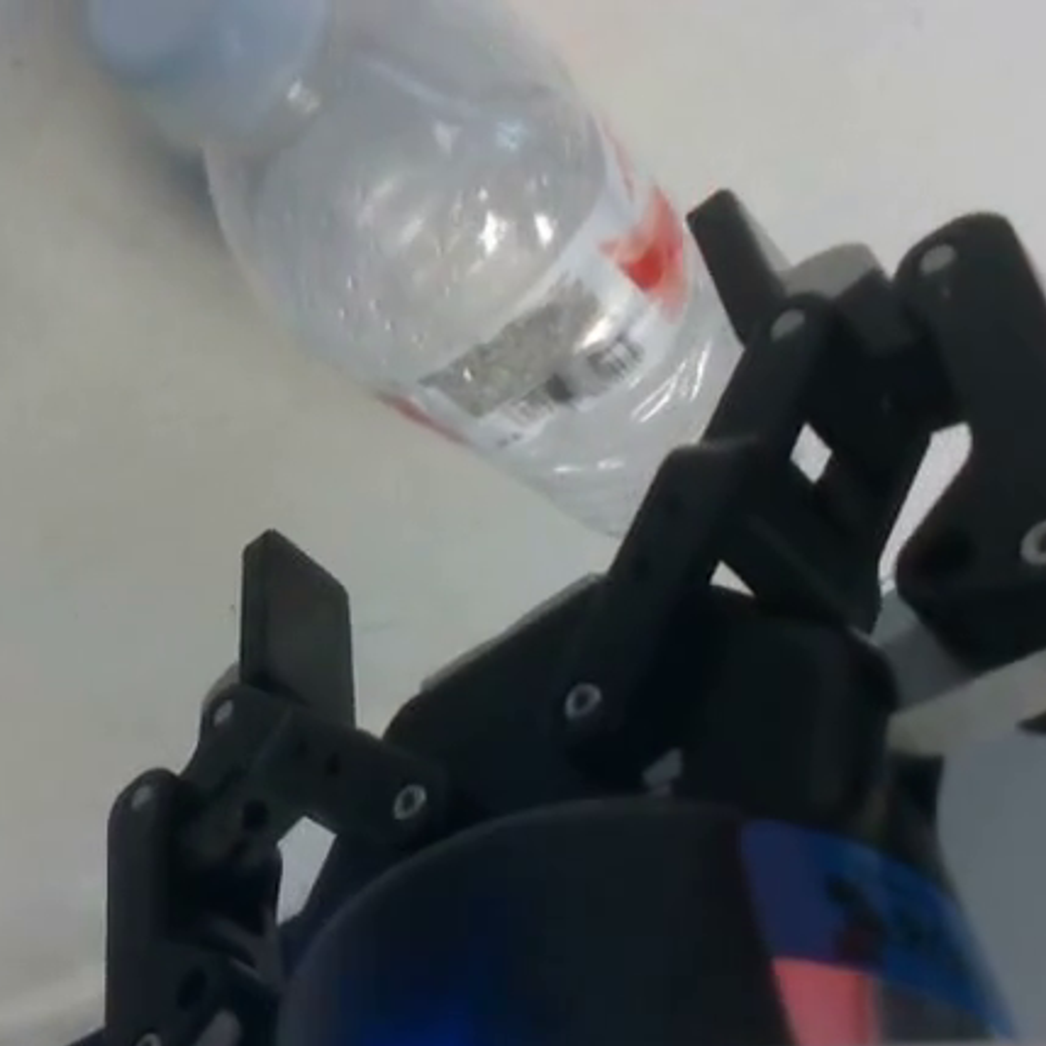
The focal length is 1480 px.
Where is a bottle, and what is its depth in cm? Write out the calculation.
Position in the image: (444, 208)
Endpoints: (284, 320), (575, 95)
Size in the image = √((575 − 284)² + (320 − 95)²) = 368 px
Physical size ≈ 5.9 cm
Distance = focal length × physical size / size in the image = 1480 × 5.9 / 368 = 23.7 cm
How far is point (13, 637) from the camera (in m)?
0.421
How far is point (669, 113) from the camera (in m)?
0.322
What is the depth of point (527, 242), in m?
0.241
